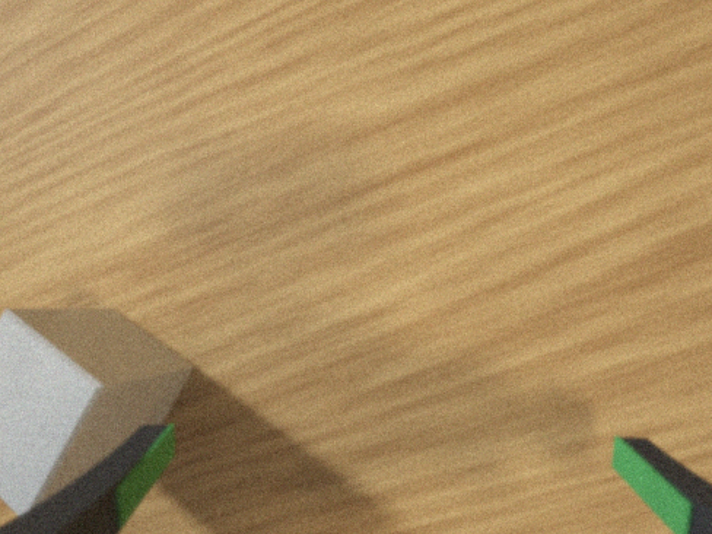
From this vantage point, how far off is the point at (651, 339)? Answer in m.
0.121 m
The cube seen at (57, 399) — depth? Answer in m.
0.116 m
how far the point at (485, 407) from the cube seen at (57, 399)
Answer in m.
0.121 m
